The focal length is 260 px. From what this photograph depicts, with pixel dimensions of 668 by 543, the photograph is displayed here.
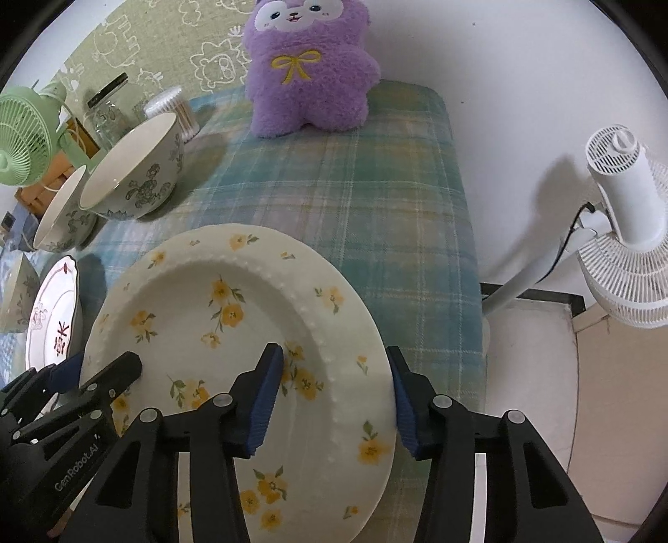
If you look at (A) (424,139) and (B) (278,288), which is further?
(A) (424,139)

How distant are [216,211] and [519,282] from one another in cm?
51.3

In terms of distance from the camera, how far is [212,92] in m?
0.299

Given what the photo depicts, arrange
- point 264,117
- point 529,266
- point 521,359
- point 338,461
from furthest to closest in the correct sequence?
1. point 521,359
2. point 529,266
3. point 264,117
4. point 338,461

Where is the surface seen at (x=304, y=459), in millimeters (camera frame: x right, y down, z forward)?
(-12, 77, 95)

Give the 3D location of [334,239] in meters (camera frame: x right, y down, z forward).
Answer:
(0.001, -0.030, 0.165)

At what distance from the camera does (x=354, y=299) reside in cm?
11.2

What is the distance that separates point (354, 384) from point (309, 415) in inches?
1.07

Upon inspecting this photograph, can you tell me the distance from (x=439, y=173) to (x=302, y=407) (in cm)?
19.2

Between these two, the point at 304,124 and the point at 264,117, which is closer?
the point at 264,117

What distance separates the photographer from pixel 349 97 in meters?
0.187

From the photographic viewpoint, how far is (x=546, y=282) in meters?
0.697

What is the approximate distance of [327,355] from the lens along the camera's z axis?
0.341ft

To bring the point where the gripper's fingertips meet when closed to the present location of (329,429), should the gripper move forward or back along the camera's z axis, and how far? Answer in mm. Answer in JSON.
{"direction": "back", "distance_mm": 37}

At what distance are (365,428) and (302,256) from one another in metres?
0.083

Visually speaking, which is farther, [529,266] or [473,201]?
[473,201]

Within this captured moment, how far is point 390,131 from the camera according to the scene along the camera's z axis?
0.209 metres

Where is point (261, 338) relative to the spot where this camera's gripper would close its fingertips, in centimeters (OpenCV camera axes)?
(-3.8, -0.9, 0.1)

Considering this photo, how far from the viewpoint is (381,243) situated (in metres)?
0.160

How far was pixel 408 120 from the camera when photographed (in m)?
0.216

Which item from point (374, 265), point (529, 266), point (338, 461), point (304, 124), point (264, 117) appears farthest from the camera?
point (529, 266)

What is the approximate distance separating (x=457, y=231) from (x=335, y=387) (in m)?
0.129

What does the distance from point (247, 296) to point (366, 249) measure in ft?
0.254

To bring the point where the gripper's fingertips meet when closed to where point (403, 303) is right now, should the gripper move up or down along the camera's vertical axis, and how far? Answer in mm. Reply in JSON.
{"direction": "up", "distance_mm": 27}

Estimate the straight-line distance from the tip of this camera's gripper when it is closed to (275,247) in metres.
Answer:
0.064

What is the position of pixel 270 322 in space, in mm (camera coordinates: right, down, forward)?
(-32, 19, 130)

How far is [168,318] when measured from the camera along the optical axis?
141mm
